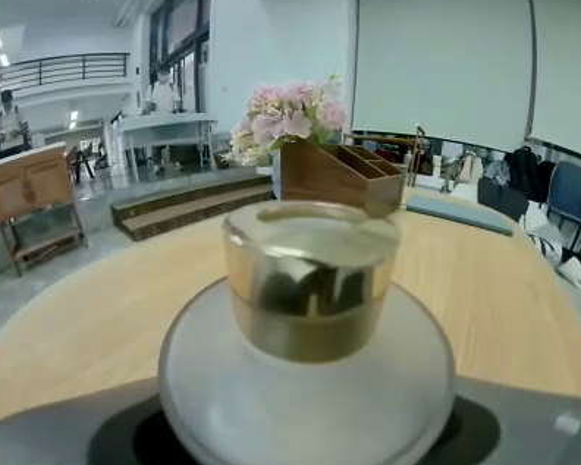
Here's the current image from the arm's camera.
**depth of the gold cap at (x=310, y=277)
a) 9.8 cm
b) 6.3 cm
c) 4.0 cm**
b) 6.3 cm

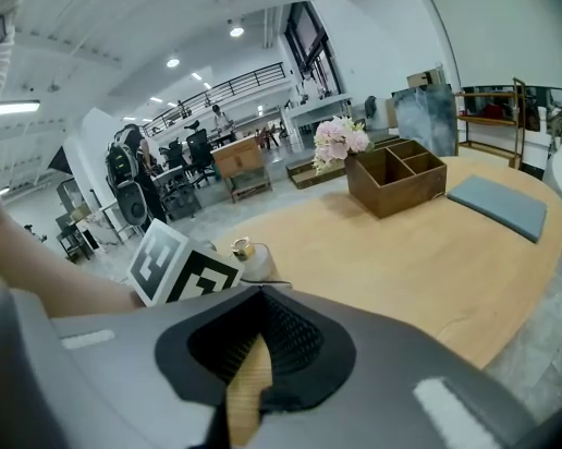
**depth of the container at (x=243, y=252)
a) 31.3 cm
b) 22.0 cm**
b) 22.0 cm

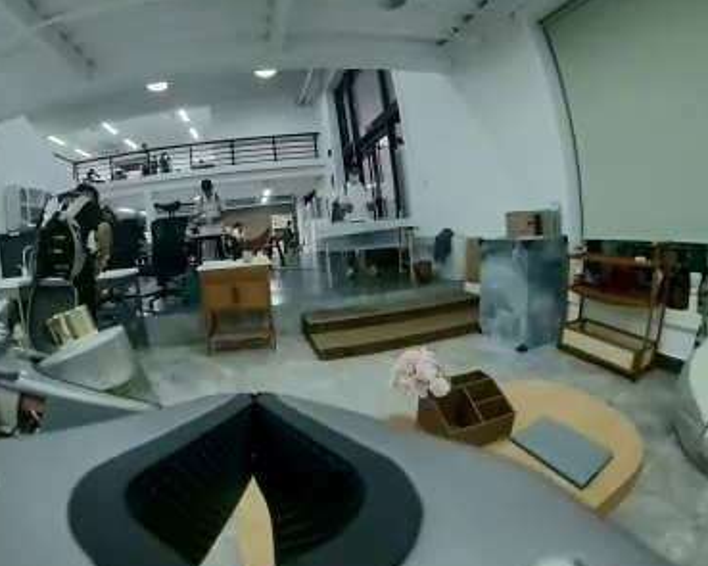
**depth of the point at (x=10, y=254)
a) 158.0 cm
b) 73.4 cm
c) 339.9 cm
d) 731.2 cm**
a) 158.0 cm

